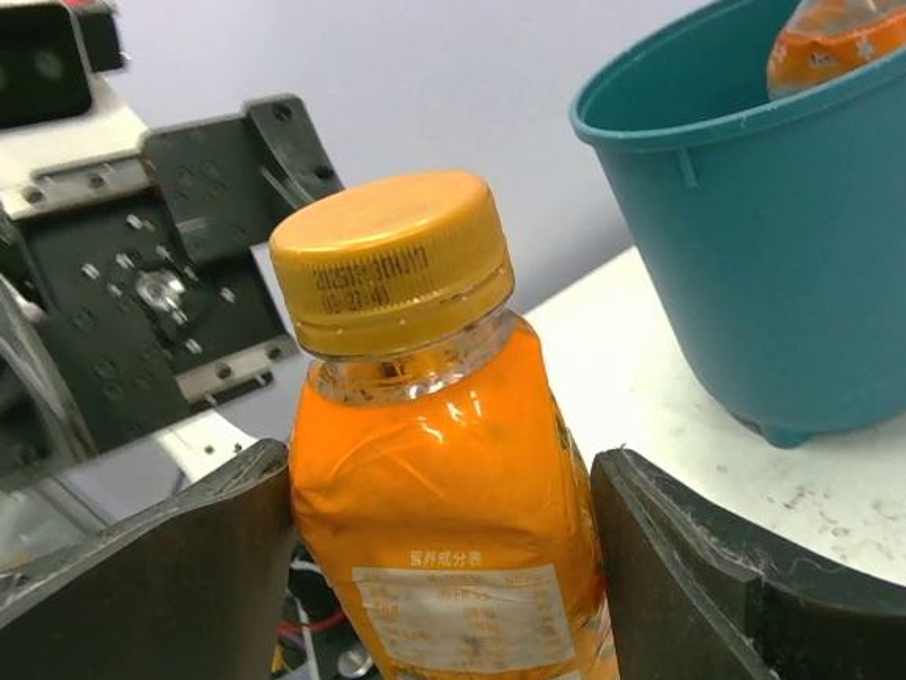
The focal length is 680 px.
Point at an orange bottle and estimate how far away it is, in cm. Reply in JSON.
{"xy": [443, 511], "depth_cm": 11.2}
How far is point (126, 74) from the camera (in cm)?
62.9
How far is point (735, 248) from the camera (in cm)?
39.8
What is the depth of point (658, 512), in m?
0.105
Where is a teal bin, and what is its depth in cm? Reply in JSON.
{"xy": [800, 200], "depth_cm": 36.1}
